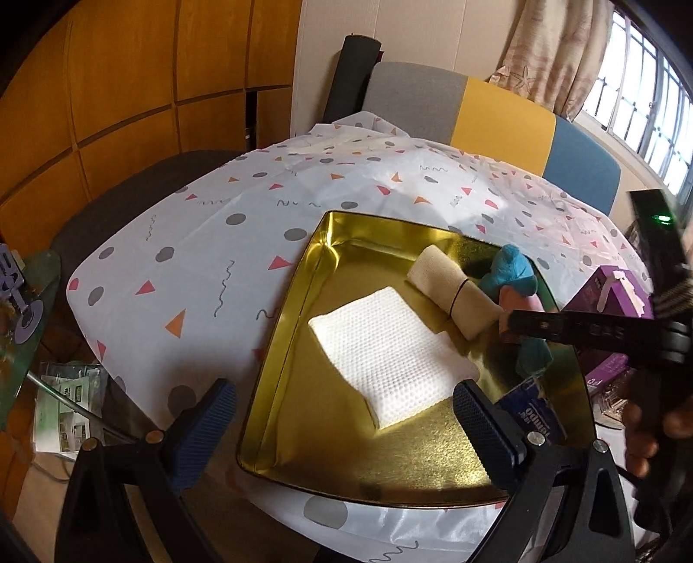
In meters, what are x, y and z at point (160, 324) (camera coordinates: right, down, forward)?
(-0.187, 0.023, 0.224)

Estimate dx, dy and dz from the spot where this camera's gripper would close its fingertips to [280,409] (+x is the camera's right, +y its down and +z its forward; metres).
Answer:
(-0.048, 0.046, 0.054)

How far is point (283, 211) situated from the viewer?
0.380 m

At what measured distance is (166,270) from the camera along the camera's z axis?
277 millimetres

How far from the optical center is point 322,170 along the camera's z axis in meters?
0.471

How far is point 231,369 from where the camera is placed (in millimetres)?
206

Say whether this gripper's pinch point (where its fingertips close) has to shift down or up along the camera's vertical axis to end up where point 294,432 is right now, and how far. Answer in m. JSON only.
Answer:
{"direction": "down", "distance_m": 0.060}

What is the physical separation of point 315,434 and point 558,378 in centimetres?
24.5

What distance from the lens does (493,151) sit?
0.762 meters

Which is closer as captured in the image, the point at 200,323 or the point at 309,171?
the point at 200,323

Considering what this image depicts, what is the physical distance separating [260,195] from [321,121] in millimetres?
1121

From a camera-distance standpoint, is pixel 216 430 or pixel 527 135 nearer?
pixel 216 430

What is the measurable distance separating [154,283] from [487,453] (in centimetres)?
34.3

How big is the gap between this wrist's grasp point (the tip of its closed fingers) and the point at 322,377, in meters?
0.083

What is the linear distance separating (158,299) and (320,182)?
33.3cm

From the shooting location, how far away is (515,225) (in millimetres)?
482

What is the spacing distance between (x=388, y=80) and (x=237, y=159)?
2.374 ft

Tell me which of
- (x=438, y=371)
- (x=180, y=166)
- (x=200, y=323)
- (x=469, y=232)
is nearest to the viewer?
(x=438, y=371)

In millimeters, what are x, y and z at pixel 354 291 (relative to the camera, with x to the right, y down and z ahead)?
(10, -12, 276)

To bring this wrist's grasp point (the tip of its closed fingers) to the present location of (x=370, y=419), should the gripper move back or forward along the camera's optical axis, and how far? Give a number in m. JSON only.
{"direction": "forward", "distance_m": 0.057}

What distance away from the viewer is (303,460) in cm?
16.2

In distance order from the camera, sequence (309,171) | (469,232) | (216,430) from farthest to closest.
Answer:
(309,171), (469,232), (216,430)

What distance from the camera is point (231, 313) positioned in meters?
0.246

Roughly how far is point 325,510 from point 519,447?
0.146m

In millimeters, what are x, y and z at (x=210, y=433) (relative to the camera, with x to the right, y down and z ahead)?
(-49, 48, 80)

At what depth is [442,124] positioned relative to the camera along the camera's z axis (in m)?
0.784

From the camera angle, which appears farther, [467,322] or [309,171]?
[309,171]
